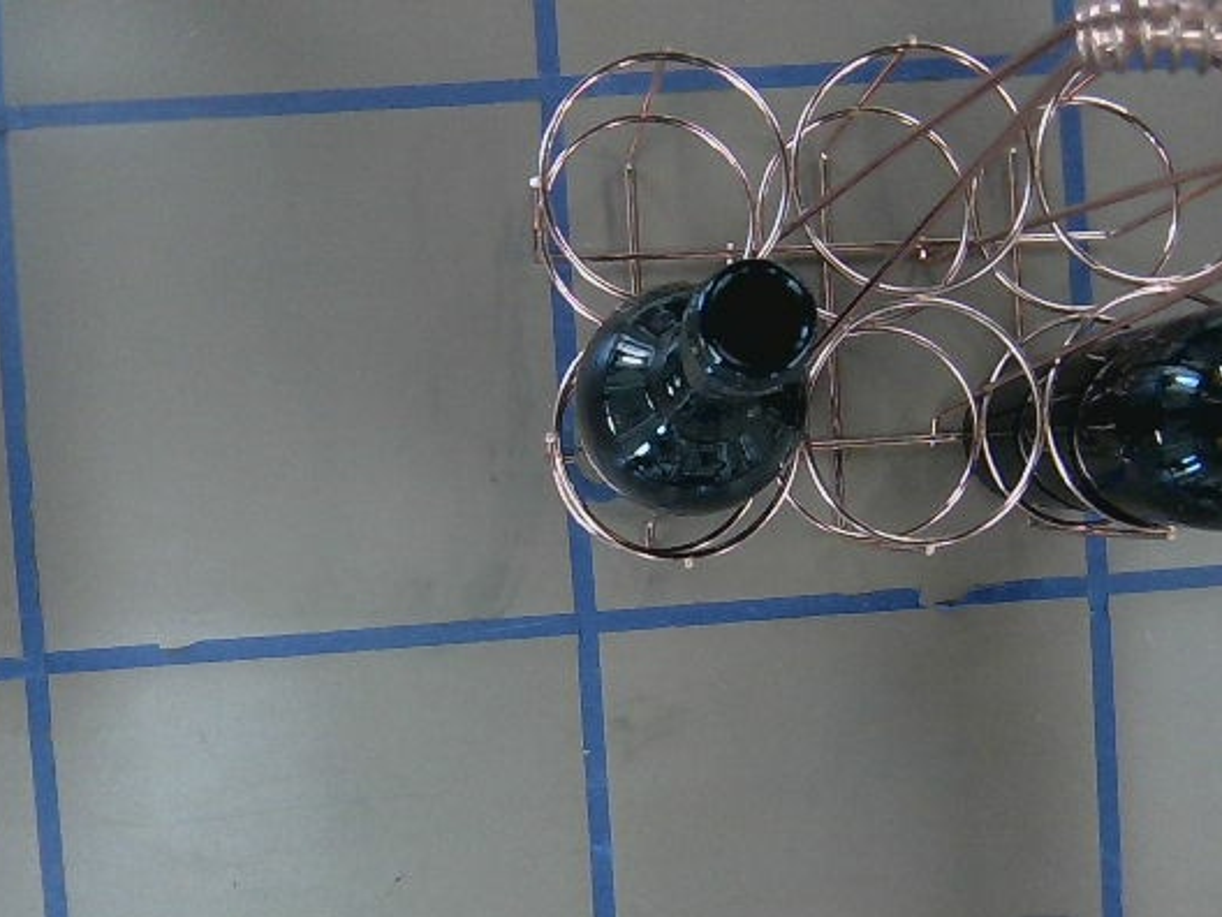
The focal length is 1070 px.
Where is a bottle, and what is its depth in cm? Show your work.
Pixel: (686, 427)
Endpoints: (576, 370), (804, 396)
Size in the image = √((804 − 576)² + (396 − 370)²) = 229 px
Real size ≈ 7.1 cm
Distance from the camera = focal length × real size ÷ size in the image = 1070 × 7.1 ÷ 229 = 33.2 cm
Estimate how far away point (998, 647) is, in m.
0.491
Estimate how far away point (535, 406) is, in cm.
47.8
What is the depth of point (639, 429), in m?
0.314
